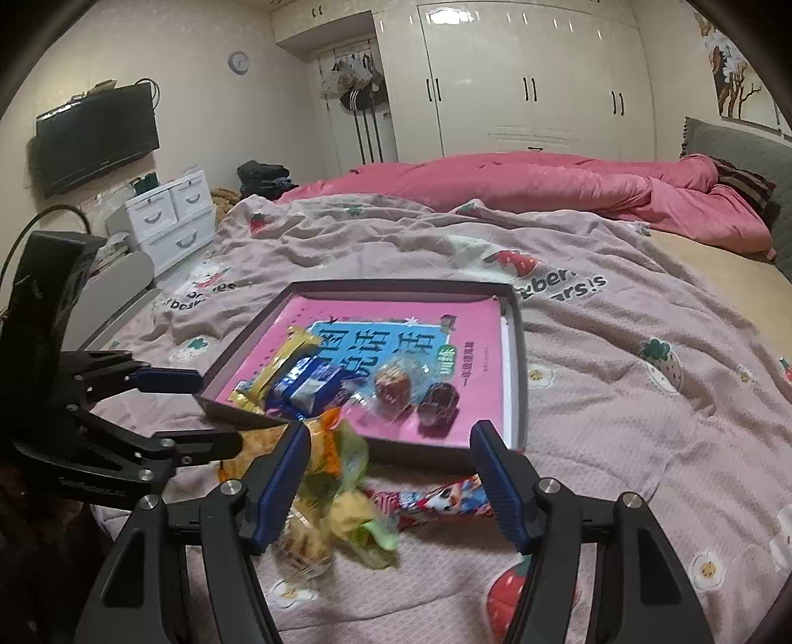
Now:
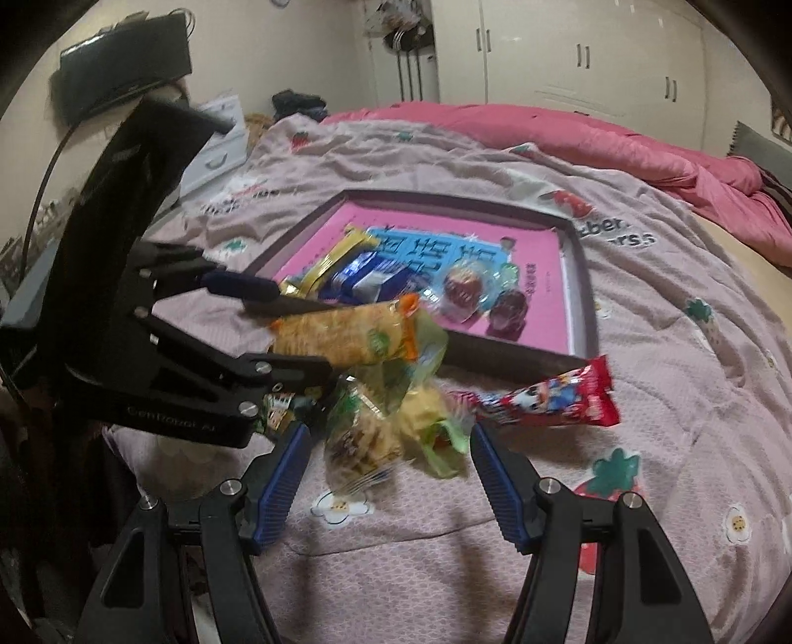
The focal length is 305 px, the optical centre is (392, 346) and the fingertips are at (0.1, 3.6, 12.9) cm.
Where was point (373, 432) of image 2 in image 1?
[302, 539]
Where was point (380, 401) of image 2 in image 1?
[313, 507]
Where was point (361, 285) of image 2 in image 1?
[298, 394]
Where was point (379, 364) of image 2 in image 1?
[307, 478]
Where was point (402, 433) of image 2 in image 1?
[331, 536]
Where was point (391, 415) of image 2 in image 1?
[320, 521]
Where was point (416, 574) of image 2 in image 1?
out of view
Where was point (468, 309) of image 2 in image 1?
[398, 407]
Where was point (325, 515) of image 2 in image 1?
[277, 601]
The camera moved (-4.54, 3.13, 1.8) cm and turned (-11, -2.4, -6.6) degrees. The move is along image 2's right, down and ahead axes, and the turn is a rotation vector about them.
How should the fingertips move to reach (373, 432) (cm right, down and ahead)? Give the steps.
Match in image 1: (302, 539)
Lens distortion: too large to triangulate
Depth ≈ 14.3 cm
Right of the camera = (x − centre x) × depth / focal length = (373 − 392) × 14.3 / 305 = -0.9 cm
Down from the camera = (y − centre y) × depth / focal length = (432 − 346) × 14.3 / 305 = 4.0 cm
Offset = (right, down, depth) − fingertips = (-0.9, 4.0, 14.3) − (0.1, 3.6, 12.9) = (-1.0, 0.4, 1.4) cm
Would closing now pinch that exact spot? maybe
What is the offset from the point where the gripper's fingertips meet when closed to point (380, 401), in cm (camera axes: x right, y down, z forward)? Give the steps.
Match in image 1: (313, 507)
Lens distortion: too large to triangulate
Depth ≈ 16.2 cm
Right of the camera = (x − centre x) × depth / focal length = (380 − 392) × 16.2 / 305 = -0.6 cm
Down from the camera = (y − centre y) × depth / focal length = (401 − 346) × 16.2 / 305 = 2.9 cm
Offset = (right, down, depth) − fingertips = (-0.6, 2.9, 16.2) − (0.1, 3.6, 12.9) = (-0.7, -0.7, 3.3) cm
Would closing now pinch that exact spot? no
